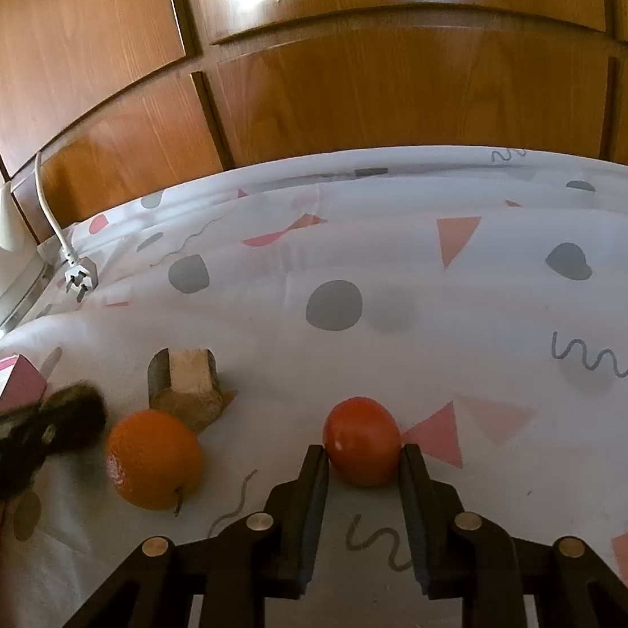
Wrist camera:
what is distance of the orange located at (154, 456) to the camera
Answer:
10.2 cm
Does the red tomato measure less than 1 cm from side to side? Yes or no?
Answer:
no
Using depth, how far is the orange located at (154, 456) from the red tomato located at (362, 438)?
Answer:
7.3 cm
